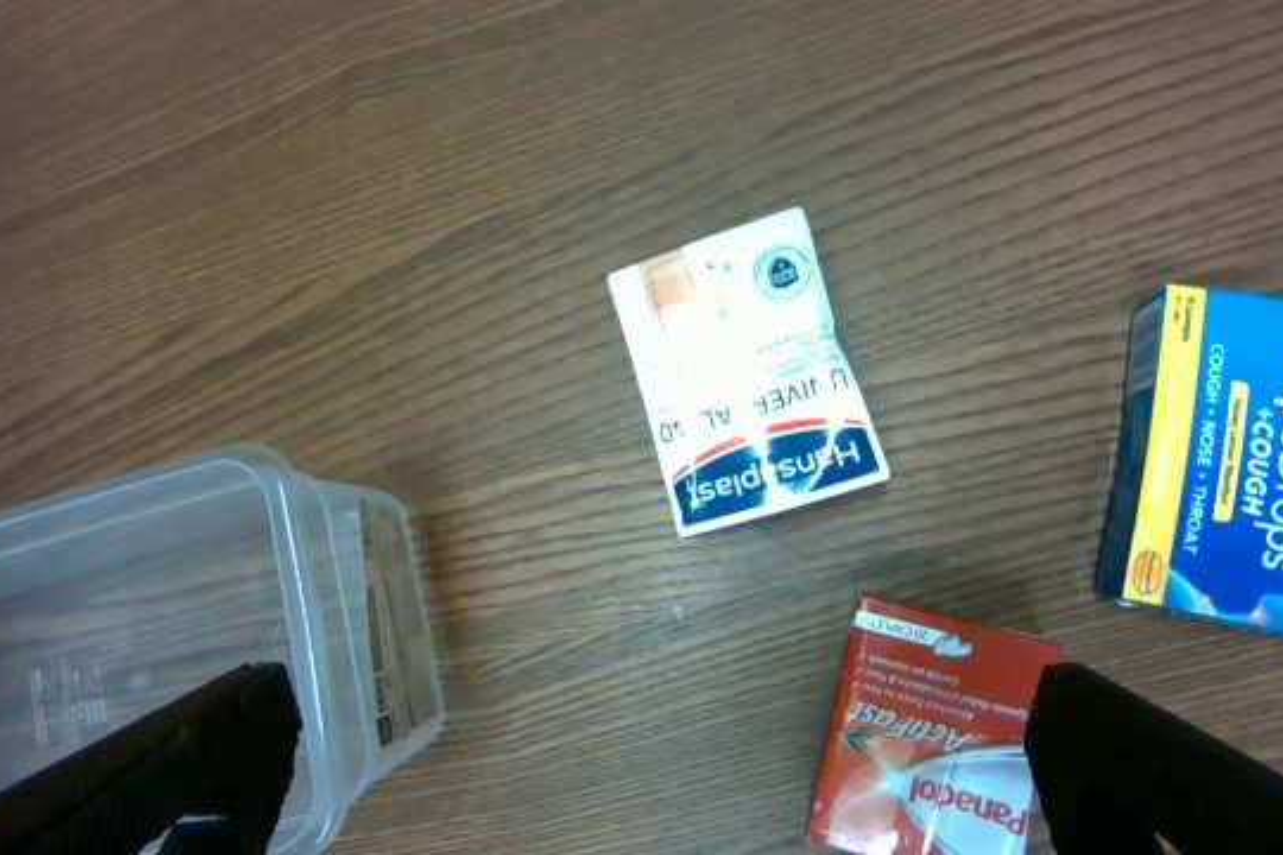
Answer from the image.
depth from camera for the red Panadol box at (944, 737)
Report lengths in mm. 261 mm.
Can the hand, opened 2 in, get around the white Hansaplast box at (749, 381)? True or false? False.
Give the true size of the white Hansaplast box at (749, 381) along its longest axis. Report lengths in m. 0.106 m.
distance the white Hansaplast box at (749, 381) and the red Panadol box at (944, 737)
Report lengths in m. 0.140 m.
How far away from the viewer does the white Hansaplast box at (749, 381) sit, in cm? 28.5 cm.
